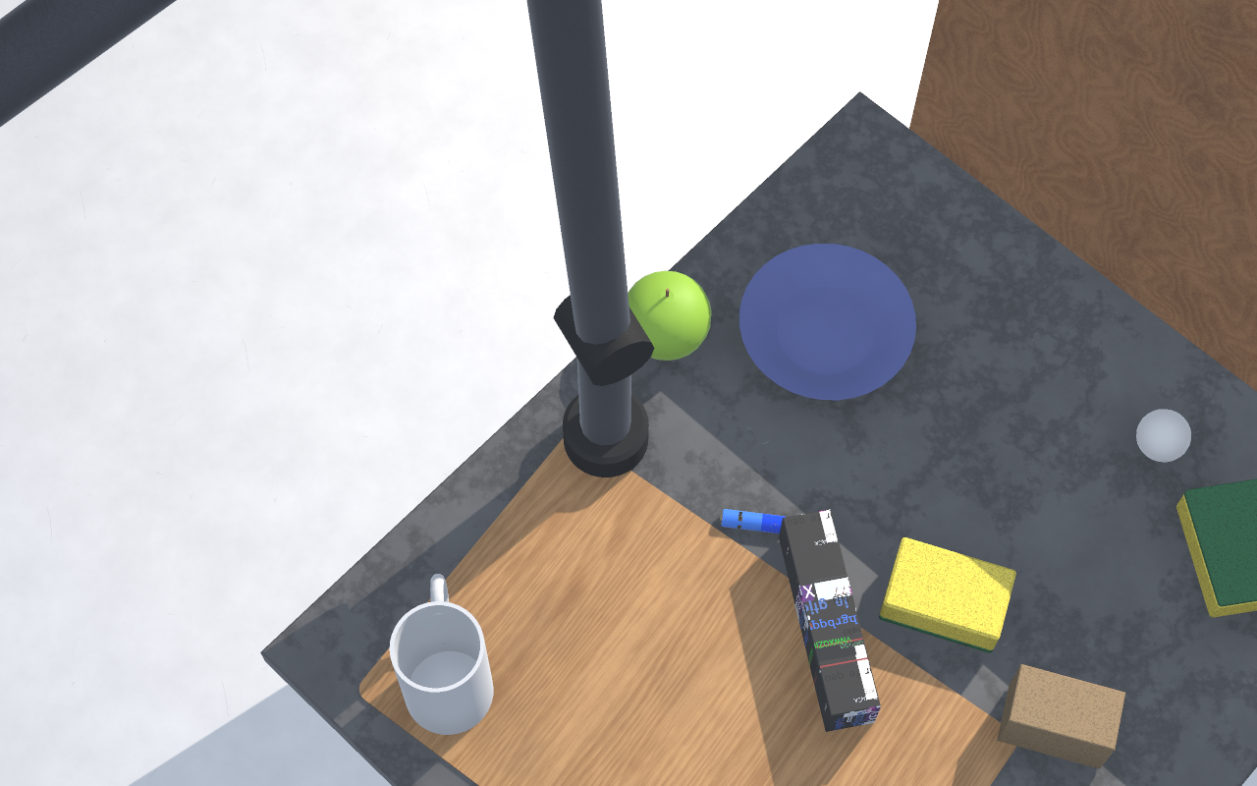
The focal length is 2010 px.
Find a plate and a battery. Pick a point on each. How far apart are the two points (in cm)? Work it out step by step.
Plate: at (827, 321), depth ~ 168.0 cm
Battery: at (751, 521), depth ~ 159.2 cm
Gap in the image plane ~ 17.5 cm
Depth gap = 168.0 - 159.2 = 8.8 cm
Distance = sqrt(gap in the image plane**2 + depth gap**2) = sqrt(17.5**2 + 8.8**2) = 19.6 cm
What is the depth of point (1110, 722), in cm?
147.7
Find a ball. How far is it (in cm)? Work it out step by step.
Position in the image: (1164, 435)
Edge pixels: (1136, 435), (1190, 435)
Size in the image = 1190 - 1136 = 54 px
True size ~ 4.2 cm
Distance = focal length * true size / size in the image = 2010 * 4.2 / 54 = 156.3 cm
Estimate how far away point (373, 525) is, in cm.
227.8
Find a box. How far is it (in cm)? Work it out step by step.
Position in the image: (829, 621)
Edge pixels: (803, 514), (854, 725)
Size in the image = sqrt((854 - 803)**2 + (725 - 514)**2) = 217 px
True size ~ 16.7 cm
Distance = focal length * true size / size in the image = 2010 * 16.7 / 217 = 154.7 cm
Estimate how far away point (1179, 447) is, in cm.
159.8
